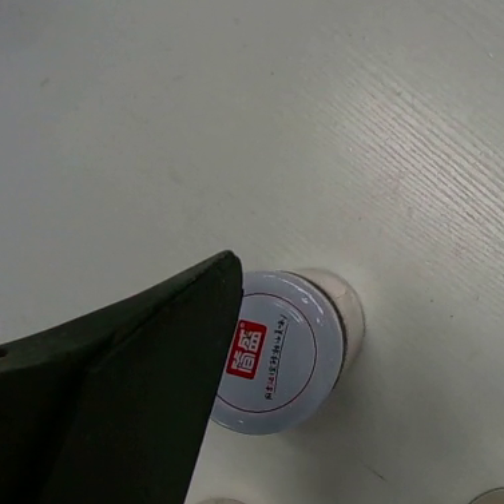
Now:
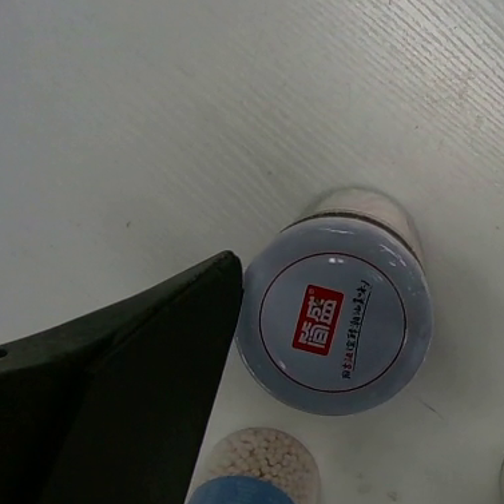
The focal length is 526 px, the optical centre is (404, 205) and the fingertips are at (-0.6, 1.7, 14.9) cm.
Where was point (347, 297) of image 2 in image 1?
[269, 329]
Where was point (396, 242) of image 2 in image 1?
[312, 288]
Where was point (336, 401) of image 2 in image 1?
[260, 421]
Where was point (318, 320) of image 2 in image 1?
[247, 349]
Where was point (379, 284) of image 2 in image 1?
[294, 318]
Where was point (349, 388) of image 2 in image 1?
[271, 408]
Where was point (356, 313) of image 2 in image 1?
[276, 342]
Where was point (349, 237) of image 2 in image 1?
[272, 281]
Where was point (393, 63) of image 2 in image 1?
[339, 168]
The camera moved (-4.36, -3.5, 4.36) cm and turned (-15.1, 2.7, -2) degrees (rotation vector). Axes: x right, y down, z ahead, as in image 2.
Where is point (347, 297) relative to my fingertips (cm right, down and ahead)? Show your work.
Match in image 1: (269, 329)
Lens distortion: small
Without the rotation = (269, 329) rotated by (15.1, -2.7, 2) degrees = (244, 184)
Shift in y = 184 - 297 = -113 px
Pixels from centre = 184 - 205 = -21 px
Depth = (focal length × move down - pixels from centre × move ahead) / shift = (526 × (-3.5) - (-21) × 4.36) / (-113) = (-1841 - (-91.56)) / (-113) = -1749.44 / (-113) = 15.5 cm
Right of the camera = (x - centre x) × depth / focal length = (347 - 404) × 15.5 / 526 = -1.7 cm
Down from the camera = (y - centre y) × depth / focal length = (297 - 205) × 15.5 / 526 = 2.7 cm
From the fingertips = (right, down, depth) - fingertips = (-1.7, 2.7, 15.5) - (-0.6, 1.7, 14.9) = (-1.1, 1.0, 0.6) cm
Between the fingers? maybe
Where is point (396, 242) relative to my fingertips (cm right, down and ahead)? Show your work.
Match in image 1: (312, 288)
Lens distortion: small
Without the rotation = (312, 288) rotated by (15.1, -2.7, 2) degrees = (286, 145)
Shift in x = 286 - 396 = -110 px
Pixels from centre = 286 - 404 = -118 px
Depth = (focal length × move right - pixels from centre × move ahead) / shift = (526 × (-4.36) - (-118) × 4.36) / (-110) = (-2293.36 - (-514.48)) / (-110) = -1778.88 / (-110) = 16.2 cm
Right of the camera = (x - centre x) × depth / focal length = (396 - 404) × 16.2 / 526 = -0.2 cm
Down from the camera = (y - centre y) × depth / focal length = (242 - 205) × 16.2 / 526 = 1.1 cm
From the fingertips = (right, down, depth) - fingertips = (-0.2, 1.1, 16.2) - (-0.6, 1.7, 14.9) = (0.4, -0.6, 1.3) cm
Between the fingers? maybe
